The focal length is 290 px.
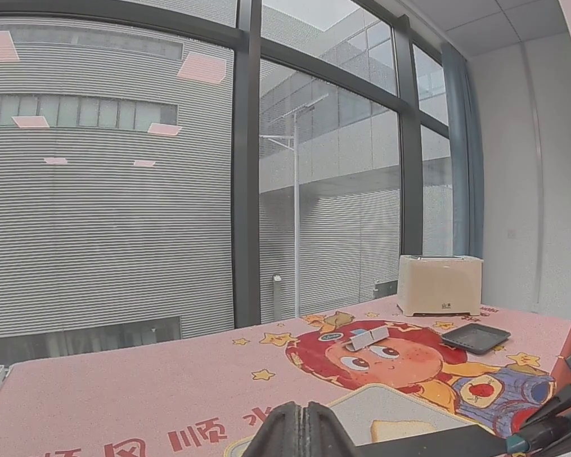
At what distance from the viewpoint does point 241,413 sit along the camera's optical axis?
1.065ft

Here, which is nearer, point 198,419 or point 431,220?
point 198,419

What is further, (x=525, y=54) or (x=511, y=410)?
(x=525, y=54)

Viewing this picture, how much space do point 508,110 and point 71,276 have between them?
3.58 metres

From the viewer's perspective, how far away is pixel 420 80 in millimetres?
2459

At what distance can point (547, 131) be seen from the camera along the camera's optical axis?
2051 mm

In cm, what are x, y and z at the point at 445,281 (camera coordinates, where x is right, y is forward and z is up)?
(43.1, 71.8, -13.6)

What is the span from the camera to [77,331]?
0.98 metres

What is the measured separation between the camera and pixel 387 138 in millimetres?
2130

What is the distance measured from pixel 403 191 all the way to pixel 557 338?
182.8 centimetres

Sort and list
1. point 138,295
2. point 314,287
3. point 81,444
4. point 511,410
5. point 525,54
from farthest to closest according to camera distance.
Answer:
point 525,54, point 314,287, point 138,295, point 511,410, point 81,444

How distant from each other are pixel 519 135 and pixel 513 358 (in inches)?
112.11

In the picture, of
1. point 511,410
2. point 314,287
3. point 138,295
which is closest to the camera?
point 511,410

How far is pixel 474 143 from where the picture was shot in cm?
252.6

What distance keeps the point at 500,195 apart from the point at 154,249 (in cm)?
298.4

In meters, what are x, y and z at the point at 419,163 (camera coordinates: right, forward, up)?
(1.059, 2.186, 0.530)

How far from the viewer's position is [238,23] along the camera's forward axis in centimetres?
143.1

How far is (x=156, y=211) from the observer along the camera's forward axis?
122.2 centimetres

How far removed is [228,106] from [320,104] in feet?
2.00

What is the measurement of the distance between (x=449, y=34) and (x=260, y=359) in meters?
3.25

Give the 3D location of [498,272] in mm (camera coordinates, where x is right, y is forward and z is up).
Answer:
(2104, 2462, -396)

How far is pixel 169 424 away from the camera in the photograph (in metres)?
0.29

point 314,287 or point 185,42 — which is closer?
point 185,42
